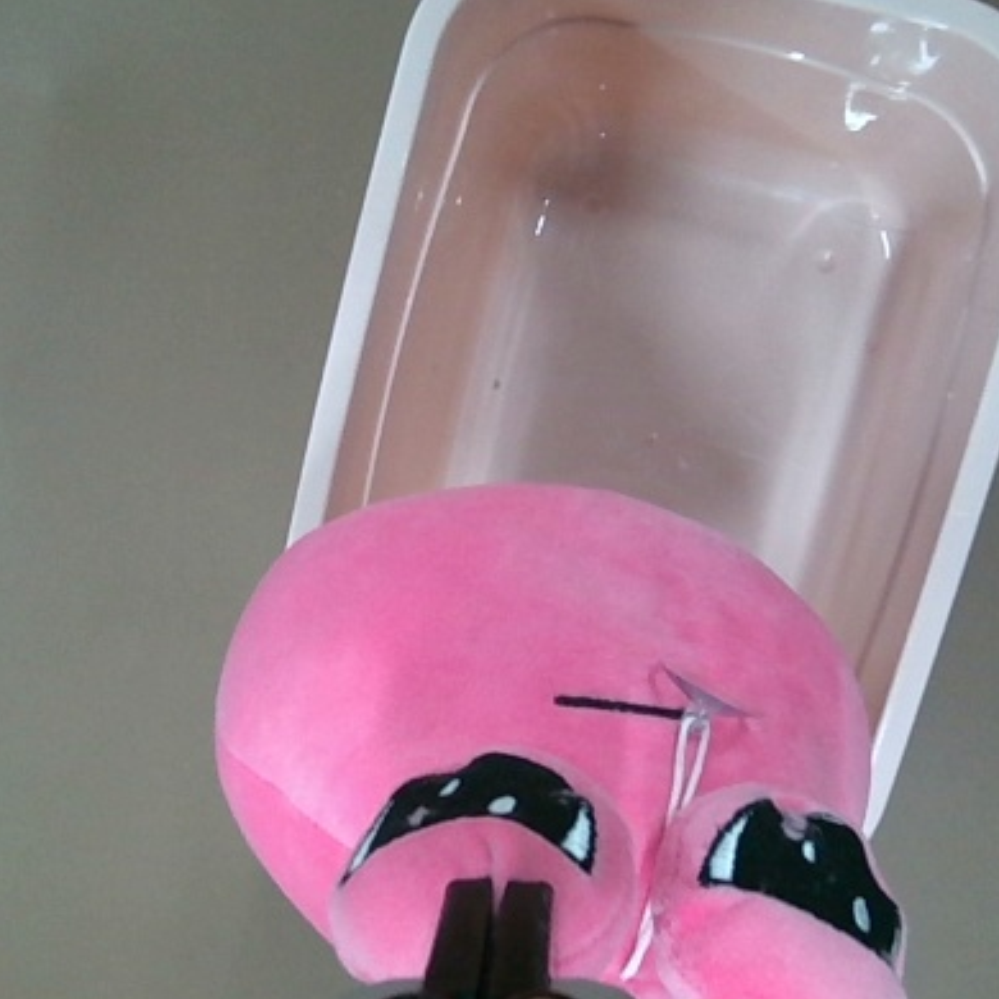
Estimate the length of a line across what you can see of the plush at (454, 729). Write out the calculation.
True size ≈ 14.2 cm
Endpoints: (220, 682), (863, 811)
Apparent size = sqrt((863 - 220)^2 + (811 - 682)^2) = 656 px
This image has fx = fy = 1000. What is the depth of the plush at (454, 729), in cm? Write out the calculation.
Distance = focal length * true size / apparent size = 1000 * 14.2 / 656 = 21.6 cm
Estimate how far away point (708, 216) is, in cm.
46.8
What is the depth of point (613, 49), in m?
0.40
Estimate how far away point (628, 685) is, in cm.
19.9
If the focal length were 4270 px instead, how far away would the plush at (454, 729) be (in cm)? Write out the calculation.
Distance = focal length * true size / apparent size = 4270 * 14.2 / 656 = 92.4 cm
